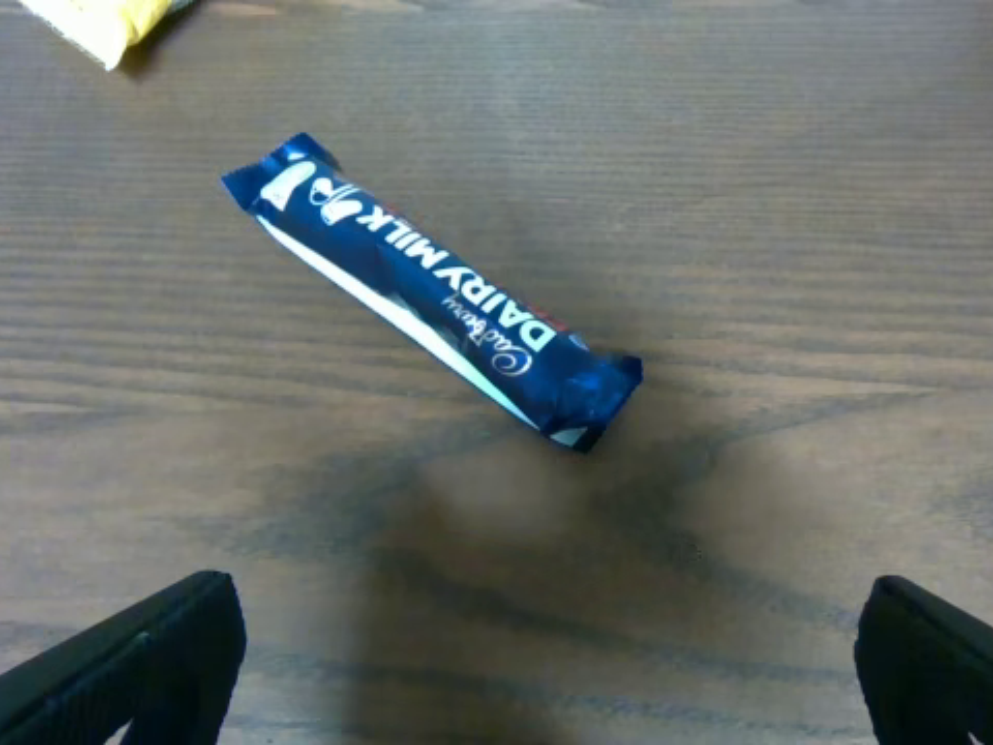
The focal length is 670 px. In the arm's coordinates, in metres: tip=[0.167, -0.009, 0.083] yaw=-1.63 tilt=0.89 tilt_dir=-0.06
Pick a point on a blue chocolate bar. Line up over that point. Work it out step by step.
Blue chocolate bar: pixel (565, 385)
Spot straight below the gripper: (539, 646)
Gap right in the image ~ 0.007 m
Gap up in the image ~ 0.068 m
Image right, in the arm's axes = (cos(yaw), sin(yaw)) = (cos(-1.63), sin(-1.63)) = (-0.059, -0.998)
Image up, in the arm's axes = (-sin(yaw), cos(yaw)) = (0.998, -0.059)
Move = gap right * image right + gap up * image up = 0.007 * (-0.059, -0.998) + 0.068 * (0.998, -0.059) = (0.067, -0.011) m
Target = tip + move = (0.167, -0.009) + (0.067, -0.011) = (0.234, -0.020) m
Distance to move = sqrt(0.067**2 + (-0.011)**2) = 0.068 m
Already lined up (within 0.02 m)? 0.068 >= 0.02, so no
